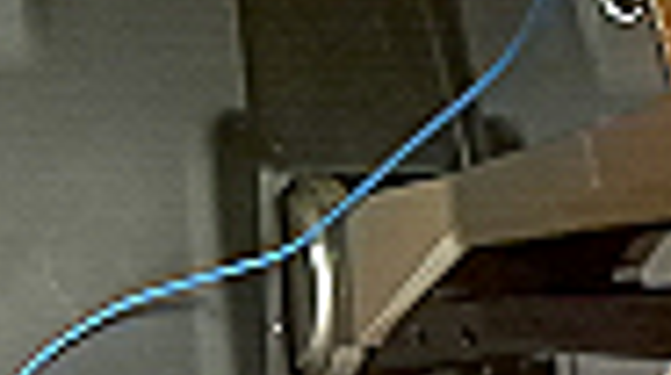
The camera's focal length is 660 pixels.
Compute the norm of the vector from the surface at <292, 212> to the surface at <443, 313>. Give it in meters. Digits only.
0.119
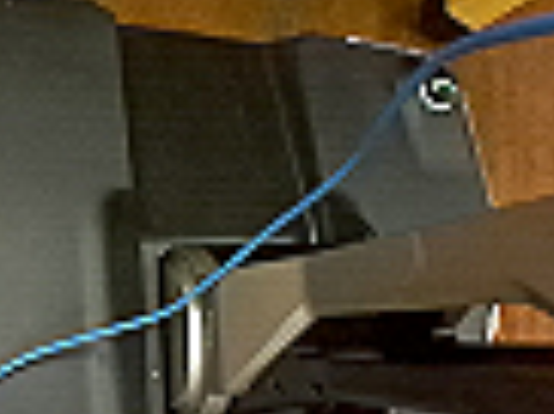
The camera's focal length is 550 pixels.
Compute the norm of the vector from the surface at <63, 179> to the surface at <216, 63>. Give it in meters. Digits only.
0.228
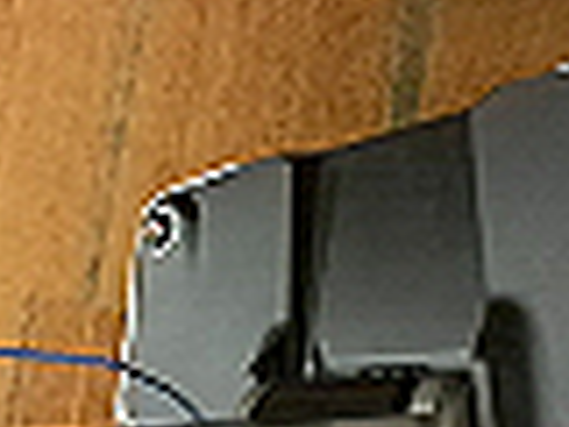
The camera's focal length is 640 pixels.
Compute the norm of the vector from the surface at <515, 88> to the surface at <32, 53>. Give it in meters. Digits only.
1.279
